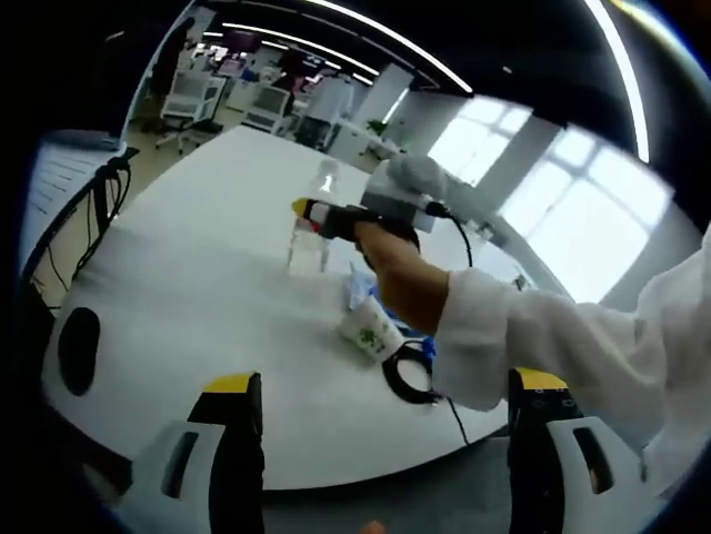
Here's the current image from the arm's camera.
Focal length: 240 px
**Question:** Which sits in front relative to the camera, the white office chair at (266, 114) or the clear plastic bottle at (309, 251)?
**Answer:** the clear plastic bottle

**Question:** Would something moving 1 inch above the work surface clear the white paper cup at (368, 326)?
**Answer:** nope

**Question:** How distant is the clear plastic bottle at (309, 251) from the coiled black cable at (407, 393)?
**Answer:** 10 inches

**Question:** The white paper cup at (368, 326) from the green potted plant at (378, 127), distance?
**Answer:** 147 inches

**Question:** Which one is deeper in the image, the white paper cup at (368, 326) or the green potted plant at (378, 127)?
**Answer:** the green potted plant

